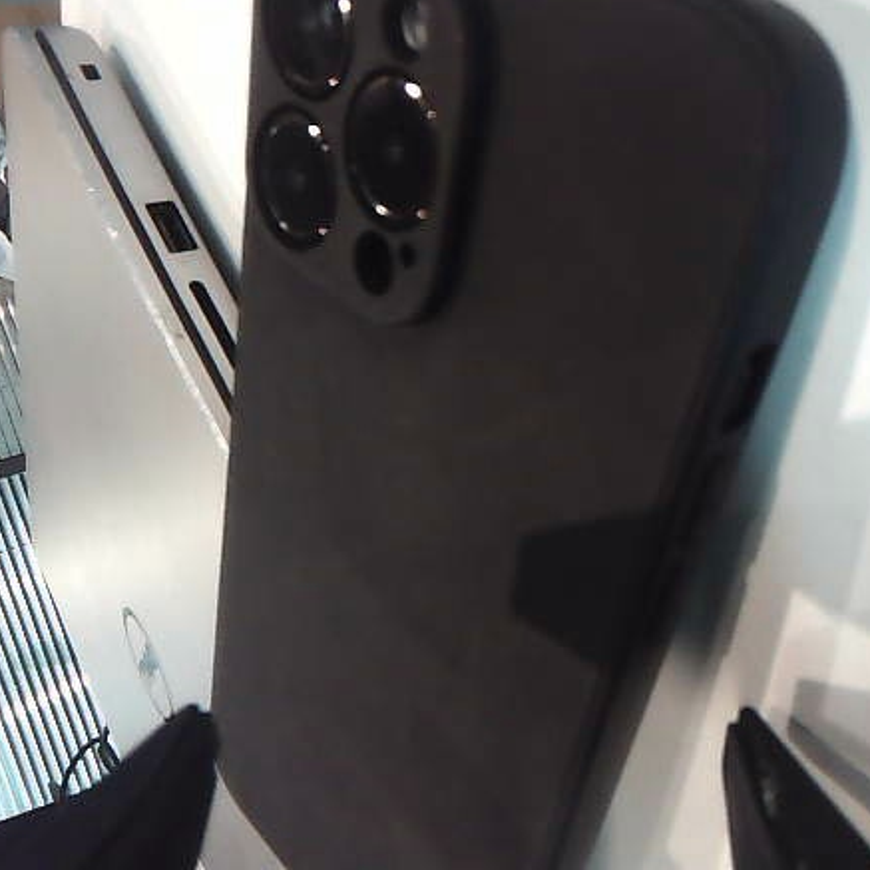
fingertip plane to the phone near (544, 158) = 24 mm
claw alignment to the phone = 7 mm to the right, 55 mm up
